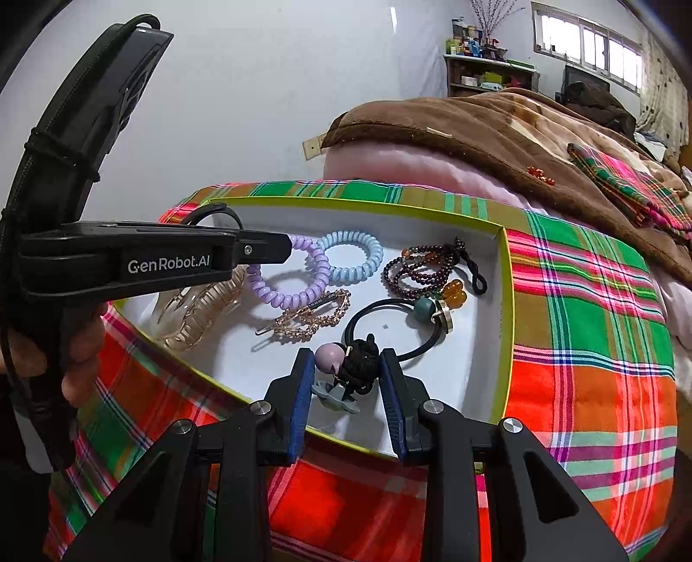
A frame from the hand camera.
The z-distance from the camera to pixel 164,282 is 67 millimeters.
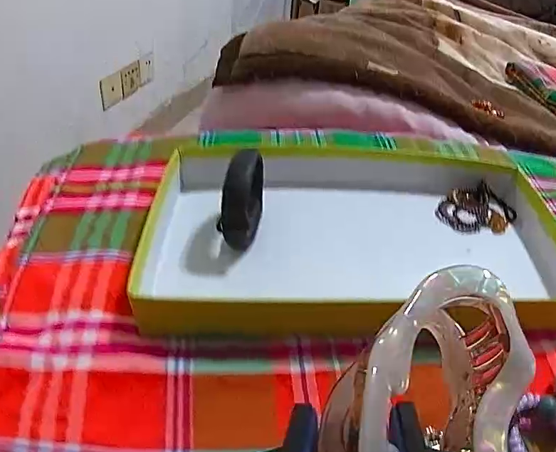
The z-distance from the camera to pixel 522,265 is 280 millimeters.
